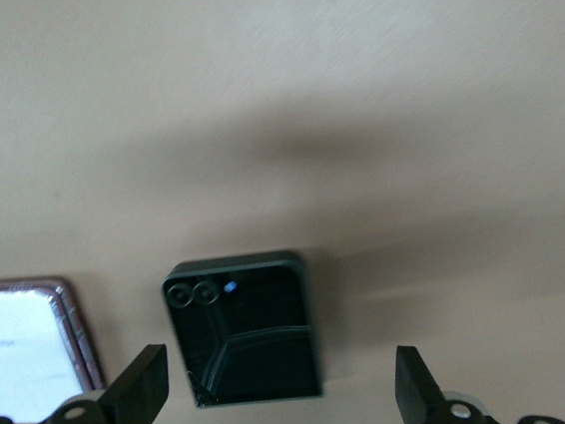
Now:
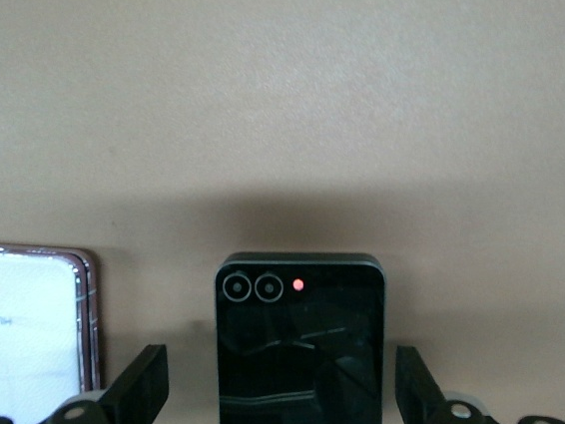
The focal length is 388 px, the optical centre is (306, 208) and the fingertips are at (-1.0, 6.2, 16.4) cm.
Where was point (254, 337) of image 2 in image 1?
[204, 331]
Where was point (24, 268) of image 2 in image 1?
[11, 302]
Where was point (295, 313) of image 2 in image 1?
[231, 309]
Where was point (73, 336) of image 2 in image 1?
[64, 347]
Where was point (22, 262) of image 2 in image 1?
[8, 298]
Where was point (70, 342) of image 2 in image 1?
[63, 352]
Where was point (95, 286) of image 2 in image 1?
[73, 305]
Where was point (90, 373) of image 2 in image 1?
[87, 373]
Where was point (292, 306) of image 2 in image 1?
[228, 304]
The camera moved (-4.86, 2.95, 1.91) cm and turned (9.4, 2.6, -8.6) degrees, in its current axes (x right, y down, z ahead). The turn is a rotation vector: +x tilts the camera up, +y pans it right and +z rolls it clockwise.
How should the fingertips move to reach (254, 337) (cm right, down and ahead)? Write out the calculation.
Same point in image 1: (204, 331)
Lens distortion: small
Without the rotation = (204, 331) rotated by (-9.4, -2.6, 8.6) degrees = (154, 388)
Shift in x = 154 - 254 = -100 px
Pixels from centre = 154 - 306 = -152 px
Depth = (focal length · move right - pixels from centre · move ahead) / shift = (388 · (-4.86) - (-152) · 1.91) / (-100) = (-1885.68 - (-290.32)) / (-100) = -1595.36 / (-100) = 16.0 cm
Right of the camera = (x - centre x) · depth / focal length = (254 - 306) · 16.0 / 388 = -2.1 cm
Down from the camera = (y - centre y) · depth / focal length = (337 - 208) · 16.0 / 388 = 5.3 cm
Offset = (right, down, depth) - fingertips = (-2.1, 5.3, 16.0) - (-1.0, 6.2, 16.4) = (-1.1, -0.9, -0.4) cm
Between the fingers? yes
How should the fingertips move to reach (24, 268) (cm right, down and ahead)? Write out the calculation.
Same point in image 1: (11, 302)
Lens distortion: small
Without the rotation = (11, 302) rotated by (-9.4, -2.6, 8.6) degrees = (-50, 326)
Shift in x = -50 - 24 = -74 px
Pixels from centre = -50 - 306 = -356 px
Depth = (focal length · move right - pixels from centre · move ahead) / shift = (388 · (-4.86) - (-356) · 1.91) / (-74) = (-1885.68 - (-679.96)) / (-74) = -1205.72 / (-74) = 16.3 cm
Right of the camera ≈ -12.0 cm
Down from the camera ≈ 2.6 cm
Offset = (right, down, depth) - fingertips = (-12.0, 2.6, 16.3) - (-1.0, 6.2, 16.4) = (-11.0, -3.6, -0.1) cm
Between the fingers? no
